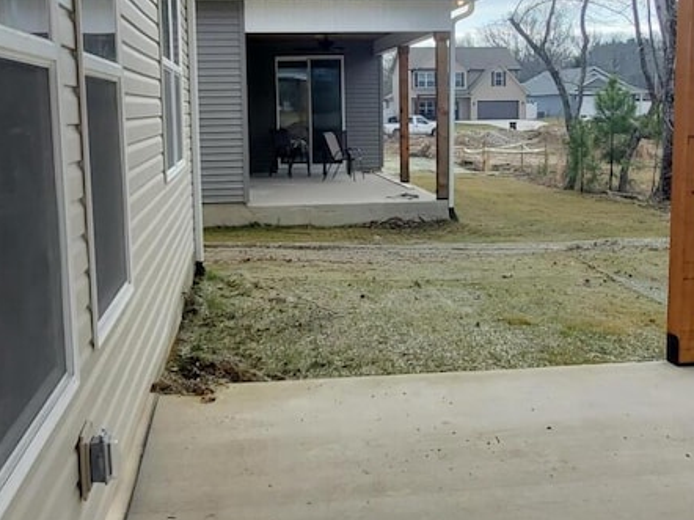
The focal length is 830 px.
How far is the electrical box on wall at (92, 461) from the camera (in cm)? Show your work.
Opposite edges: (84, 431), (85, 501)
Physical size: about 20.4 cm
Size in the image = sqrt((85 - 84)^2 + (501 - 431)^2) = 70 px
Distance from the camera = focal length * physical size / size in the image = 830 * 20.4 / 70 = 241.9 cm
